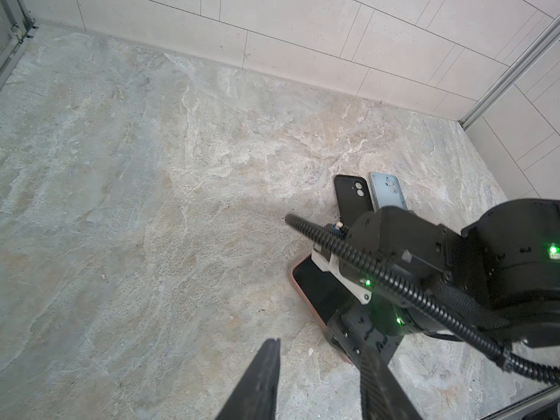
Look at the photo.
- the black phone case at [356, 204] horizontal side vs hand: Right.
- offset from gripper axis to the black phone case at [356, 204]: Right 3 inches, down 6 inches.
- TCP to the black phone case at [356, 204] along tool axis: 16 inches.
